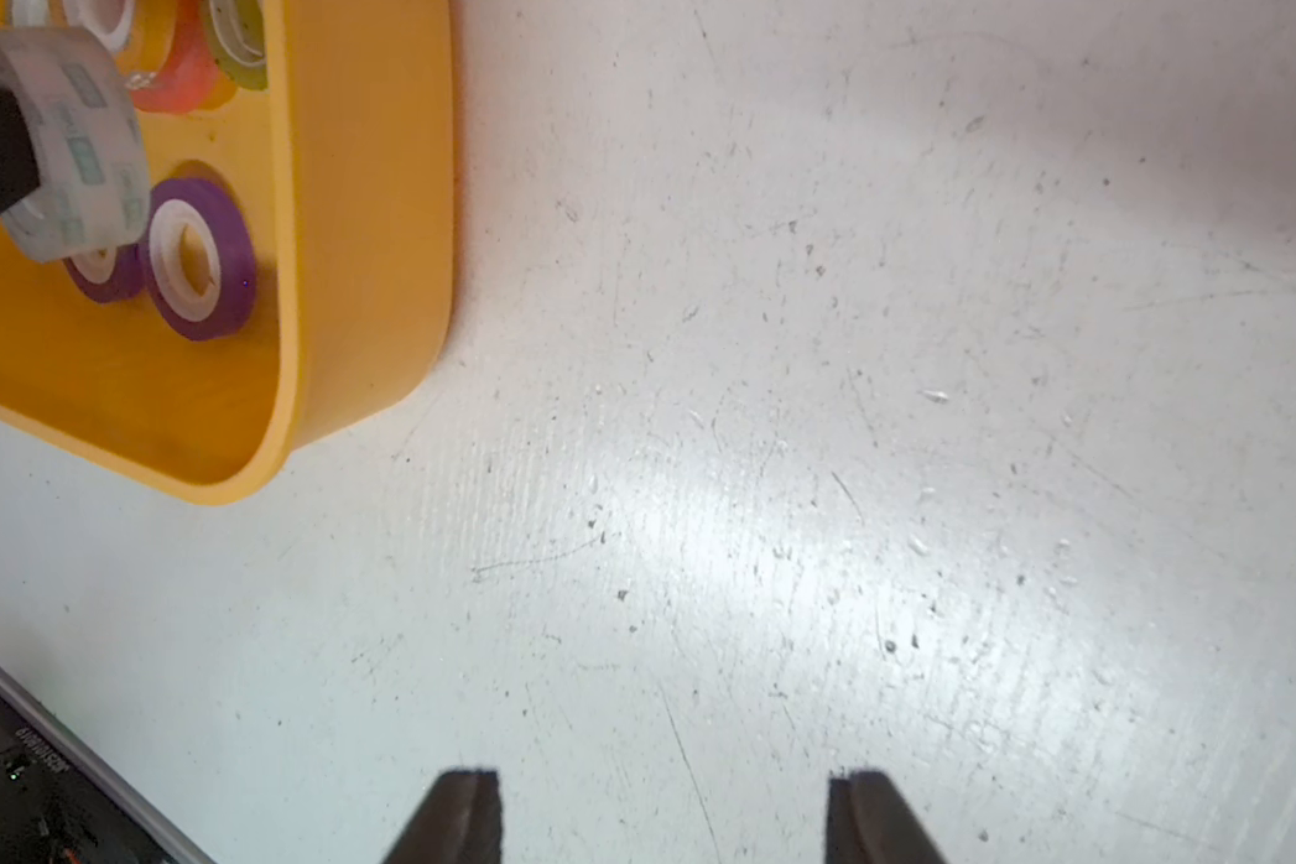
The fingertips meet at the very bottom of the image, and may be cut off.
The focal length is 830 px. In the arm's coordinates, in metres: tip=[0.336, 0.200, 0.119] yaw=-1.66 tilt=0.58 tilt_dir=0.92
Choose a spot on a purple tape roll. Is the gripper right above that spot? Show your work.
Purple tape roll: pixel (202, 253)
Going straight down, the gripper lands at: (922, 514)
Error right in the image ≈ -0.257 m
Error up in the image ≈ 0.045 m
Image right, in the arm's axes = (cos(yaw), sin(yaw)) = (cos(-1.66), sin(-1.66)) = (-0.089, -0.996)
Image up, in the arm's axes = (-sin(yaw), cos(yaw)) = (0.996, -0.089)
Move = error right × image right + error up × image up = -0.257 × (-0.089, -0.996) + 0.045 × (0.996, -0.089) = (0.068, 0.252) m
Goal = tip + move = (0.336, 0.200) + (0.068, 0.252) = (0.404, 0.452) m
Distance to move = √(0.068² + 0.252²) = 0.261 m
Lined up (within 0.02 m)? 0.261 ≥ 0.02, so no
